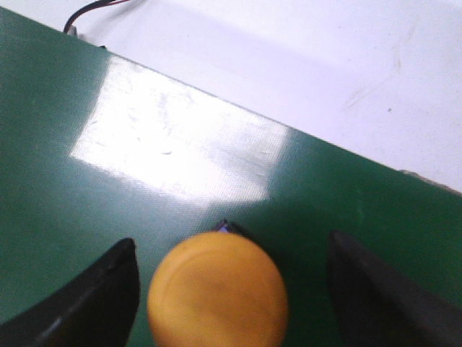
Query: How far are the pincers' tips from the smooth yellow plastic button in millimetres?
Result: 14
